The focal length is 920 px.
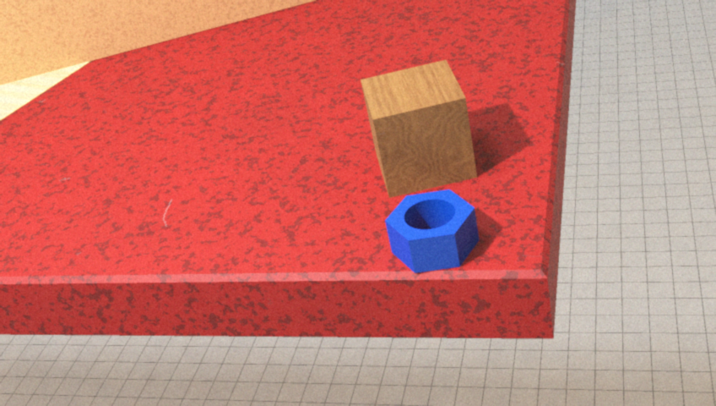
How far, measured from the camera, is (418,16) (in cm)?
47.4

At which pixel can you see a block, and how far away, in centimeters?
(420,128), 32.6 centimeters

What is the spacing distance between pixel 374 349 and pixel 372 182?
1091 millimetres

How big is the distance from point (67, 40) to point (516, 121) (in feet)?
0.863

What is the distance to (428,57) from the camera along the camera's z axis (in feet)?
1.418

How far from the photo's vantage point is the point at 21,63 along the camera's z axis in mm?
502

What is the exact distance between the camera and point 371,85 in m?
0.344

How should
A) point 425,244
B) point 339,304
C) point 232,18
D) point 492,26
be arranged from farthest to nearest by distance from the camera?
point 232,18, point 492,26, point 339,304, point 425,244

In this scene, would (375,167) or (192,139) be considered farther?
(192,139)

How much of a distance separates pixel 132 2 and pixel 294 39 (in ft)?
0.305

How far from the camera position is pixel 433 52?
43.6cm

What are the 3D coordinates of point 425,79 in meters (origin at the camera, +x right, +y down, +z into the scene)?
(0.025, -0.045, 0.340)

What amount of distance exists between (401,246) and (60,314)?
0.138 metres

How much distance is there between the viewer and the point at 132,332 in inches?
13.63

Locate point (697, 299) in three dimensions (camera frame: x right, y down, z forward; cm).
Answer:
(50.5, 14.2, 137.3)

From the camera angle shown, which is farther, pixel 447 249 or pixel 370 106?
pixel 370 106

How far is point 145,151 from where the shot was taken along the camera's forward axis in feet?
1.339

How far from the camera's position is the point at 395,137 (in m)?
0.327
